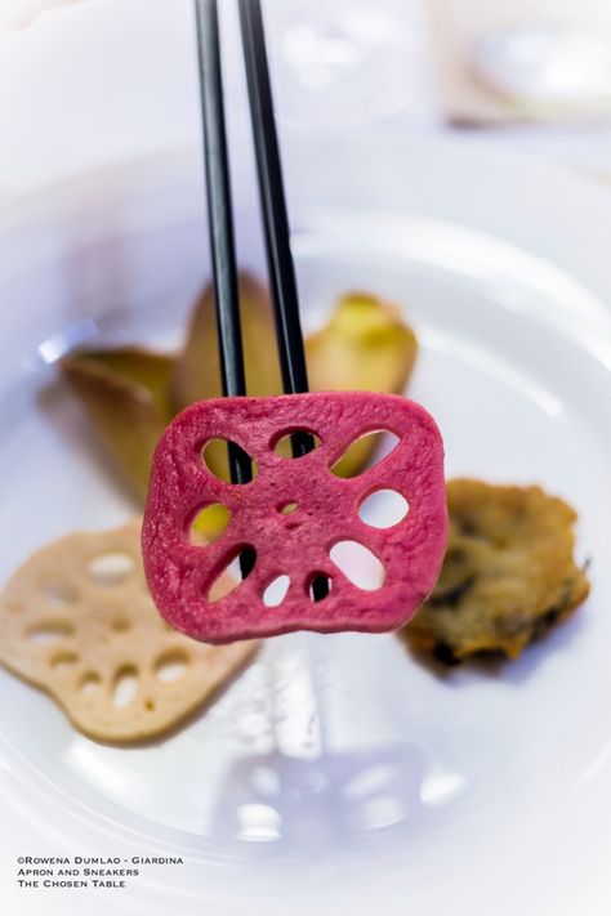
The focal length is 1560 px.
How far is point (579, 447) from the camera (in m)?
0.374
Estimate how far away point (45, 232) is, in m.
0.399
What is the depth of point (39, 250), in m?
0.397
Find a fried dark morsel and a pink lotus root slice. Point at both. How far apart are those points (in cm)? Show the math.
Fried dark morsel: pixel (499, 573), depth: about 34.6 cm
Pink lotus root slice: pixel (298, 526), depth: about 30.8 cm
Difference across the image: about 4.6 cm
Depth difference = 34.6 - 30.8 = 3.8 cm
Distance = sqrt(difference across the image^2 + depth difference^2) = sqrt(4.6^2 + 3.8^2) = 6.0 cm
